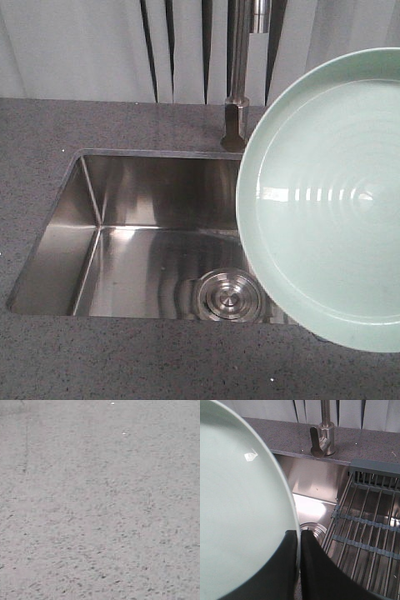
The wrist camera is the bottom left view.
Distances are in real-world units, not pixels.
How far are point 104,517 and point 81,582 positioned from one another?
0.075 meters

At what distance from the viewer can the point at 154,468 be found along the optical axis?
0.400 metres

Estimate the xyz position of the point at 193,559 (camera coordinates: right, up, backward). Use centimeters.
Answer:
(5.5, -3.6, -27.7)

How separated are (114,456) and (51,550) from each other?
156 millimetres

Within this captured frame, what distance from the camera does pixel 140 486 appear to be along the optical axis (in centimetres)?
37.4

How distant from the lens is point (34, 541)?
31.9 centimetres

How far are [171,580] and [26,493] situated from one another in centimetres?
17.2

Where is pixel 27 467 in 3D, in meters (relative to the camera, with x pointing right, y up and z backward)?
(-0.068, 0.030, -0.439)

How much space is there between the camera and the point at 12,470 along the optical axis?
43.6cm

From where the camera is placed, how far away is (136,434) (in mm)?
477

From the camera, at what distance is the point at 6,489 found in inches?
15.79

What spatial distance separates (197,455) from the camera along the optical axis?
1.356ft

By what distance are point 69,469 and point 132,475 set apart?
6.3cm

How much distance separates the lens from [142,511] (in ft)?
1.101

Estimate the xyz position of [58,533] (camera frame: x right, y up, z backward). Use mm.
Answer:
(-29, -24, -325)

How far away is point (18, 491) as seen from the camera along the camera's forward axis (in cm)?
39.2
